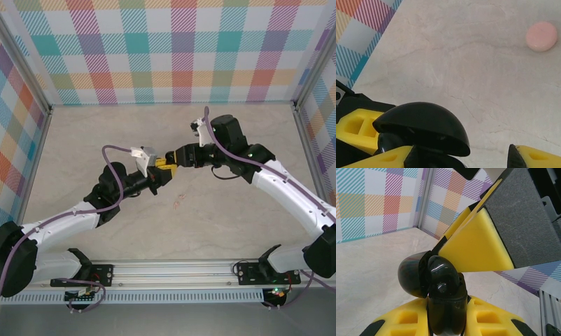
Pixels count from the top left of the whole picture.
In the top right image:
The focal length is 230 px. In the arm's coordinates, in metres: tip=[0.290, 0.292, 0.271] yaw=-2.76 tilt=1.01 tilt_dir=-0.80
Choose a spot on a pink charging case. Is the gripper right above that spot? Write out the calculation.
Pink charging case: at (542, 36)
Spot straight below the gripper: (462, 157)
Gap right in the picture: about 0.006 m
Gap up in the picture: about 0.195 m
Picture right, in the arm's axes = (cos(yaw), sin(yaw)) = (cos(-2.76), sin(-2.76)) = (-0.928, -0.372)
Picture up, in the arm's axes = (-sin(yaw), cos(yaw)) = (0.372, -0.928)
Move = gap right * picture right + gap up * picture up = 0.006 * (-0.928, -0.372) + 0.195 * (0.372, -0.928) = (0.067, -0.183) m
New position = tip + move = (0.290, 0.292) + (0.067, -0.183) = (0.357, 0.109) m
Distance to move = sqrt(0.067^2 + (-0.183)^2) = 0.195 m
Lined up (within 0.02 m)? 0.195 >= 0.02, so no
